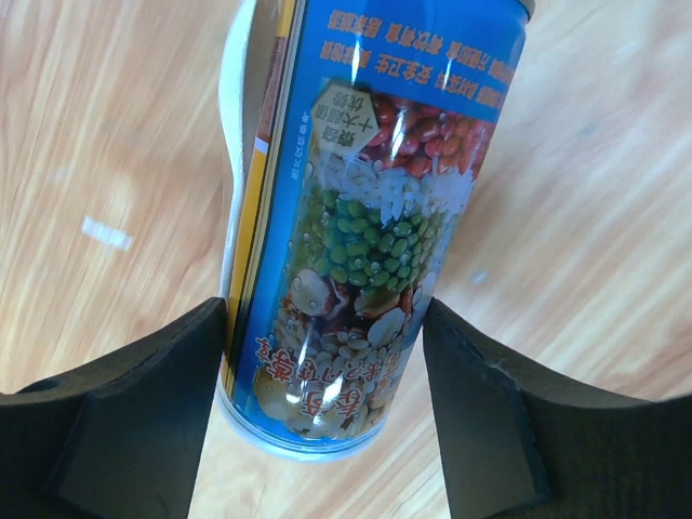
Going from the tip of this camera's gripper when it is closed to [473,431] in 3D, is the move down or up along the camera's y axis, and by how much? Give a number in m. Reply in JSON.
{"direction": "down", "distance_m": 0.020}

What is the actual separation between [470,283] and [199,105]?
0.430 feet

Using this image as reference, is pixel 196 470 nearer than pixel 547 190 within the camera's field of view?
Yes

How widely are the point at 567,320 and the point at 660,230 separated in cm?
4.6

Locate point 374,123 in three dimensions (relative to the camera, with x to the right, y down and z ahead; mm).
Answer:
(7, -30, 95)

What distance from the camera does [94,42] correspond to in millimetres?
170

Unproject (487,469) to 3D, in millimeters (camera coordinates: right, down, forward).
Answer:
(30, 44, 86)

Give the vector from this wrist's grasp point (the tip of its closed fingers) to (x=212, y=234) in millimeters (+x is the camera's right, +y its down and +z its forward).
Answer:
(-52, -30, 38)

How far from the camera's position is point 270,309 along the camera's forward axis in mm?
118

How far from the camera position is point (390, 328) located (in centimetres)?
12.0

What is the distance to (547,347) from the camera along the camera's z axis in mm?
172

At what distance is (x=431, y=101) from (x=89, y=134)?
0.526ft

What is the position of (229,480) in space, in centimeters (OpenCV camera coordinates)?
(-6.4, 12.8, 23.8)

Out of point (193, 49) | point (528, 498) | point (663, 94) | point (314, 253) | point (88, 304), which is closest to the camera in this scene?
point (528, 498)

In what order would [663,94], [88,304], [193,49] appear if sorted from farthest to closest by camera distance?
[88,304] → [193,49] → [663,94]

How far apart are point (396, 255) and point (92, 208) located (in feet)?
0.522

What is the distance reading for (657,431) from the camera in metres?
0.044

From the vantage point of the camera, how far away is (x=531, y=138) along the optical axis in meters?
0.148

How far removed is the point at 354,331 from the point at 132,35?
147 mm

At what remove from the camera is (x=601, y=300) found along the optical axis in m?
0.161

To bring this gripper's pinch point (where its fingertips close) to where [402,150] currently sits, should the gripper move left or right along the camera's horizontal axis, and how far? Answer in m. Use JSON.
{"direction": "right", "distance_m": 0.020}

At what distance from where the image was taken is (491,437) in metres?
0.084

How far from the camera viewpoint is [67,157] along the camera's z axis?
19.0 cm

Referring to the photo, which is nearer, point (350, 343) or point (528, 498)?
point (528, 498)

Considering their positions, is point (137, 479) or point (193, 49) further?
point (193, 49)

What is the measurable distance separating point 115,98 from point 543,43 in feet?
0.547

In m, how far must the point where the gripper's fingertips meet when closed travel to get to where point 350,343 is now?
0.033
